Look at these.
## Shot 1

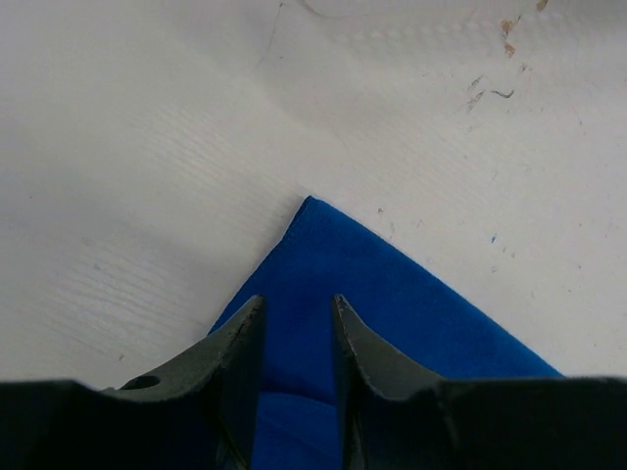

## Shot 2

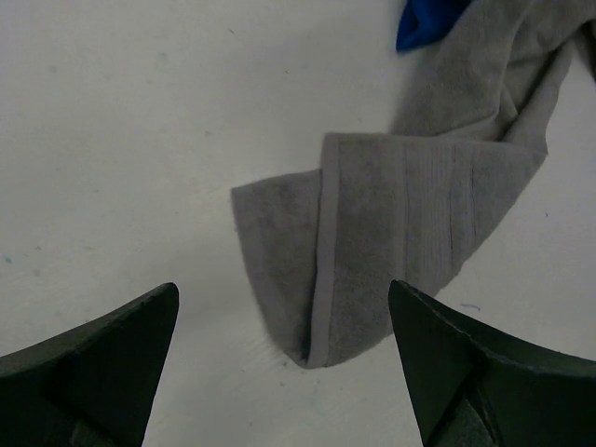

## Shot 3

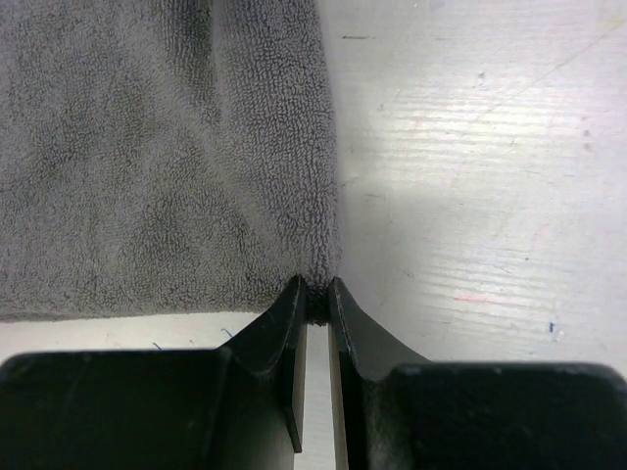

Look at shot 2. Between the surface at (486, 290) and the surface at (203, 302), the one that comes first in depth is the surface at (203, 302).
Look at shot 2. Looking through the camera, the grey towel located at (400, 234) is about 11.9 in away.
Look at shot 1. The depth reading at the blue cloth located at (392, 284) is 8.7 in.
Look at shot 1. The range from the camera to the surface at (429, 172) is 8.9 in.
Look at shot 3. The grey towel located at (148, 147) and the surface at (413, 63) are 4.9 in apart.
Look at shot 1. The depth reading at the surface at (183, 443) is 2.1 in.
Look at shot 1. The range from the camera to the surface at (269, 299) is 8.2 in.
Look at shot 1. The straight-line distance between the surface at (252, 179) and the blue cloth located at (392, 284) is 3.9 in.
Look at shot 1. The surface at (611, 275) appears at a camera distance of 10.2 in.
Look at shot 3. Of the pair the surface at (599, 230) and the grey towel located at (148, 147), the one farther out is the grey towel located at (148, 147).
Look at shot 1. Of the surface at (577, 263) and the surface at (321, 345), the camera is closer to the surface at (321, 345).
